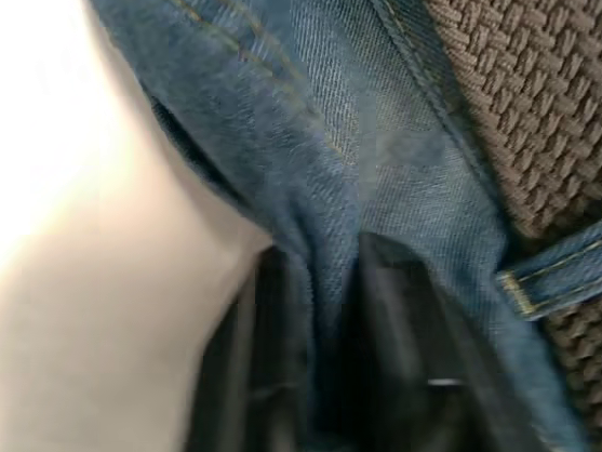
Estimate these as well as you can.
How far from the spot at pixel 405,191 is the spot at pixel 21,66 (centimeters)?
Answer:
Approximately 8.4 centimeters.
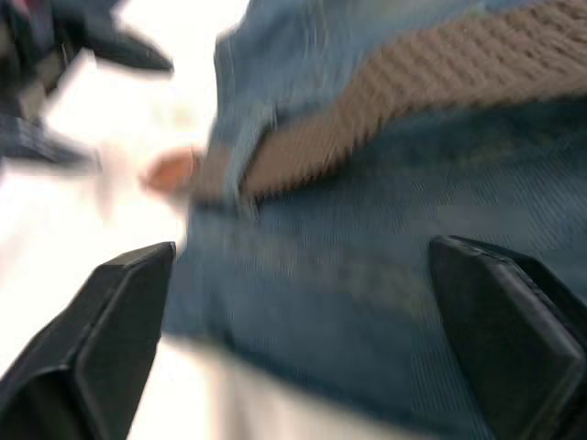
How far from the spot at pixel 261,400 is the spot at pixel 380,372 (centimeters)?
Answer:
Approximately 4.4 centimeters.
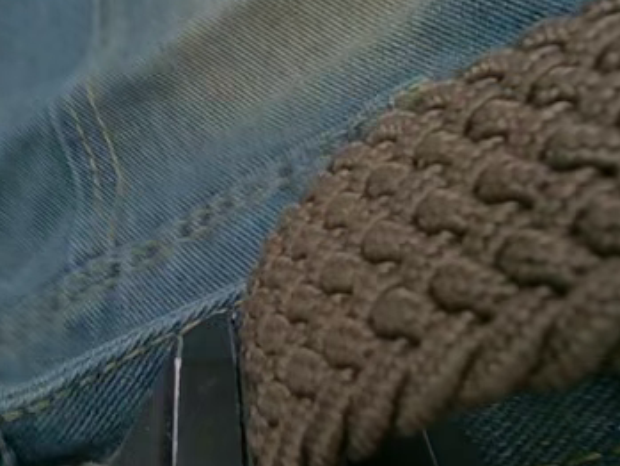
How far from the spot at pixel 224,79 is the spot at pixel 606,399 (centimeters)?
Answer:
Approximately 11.3 centimeters.
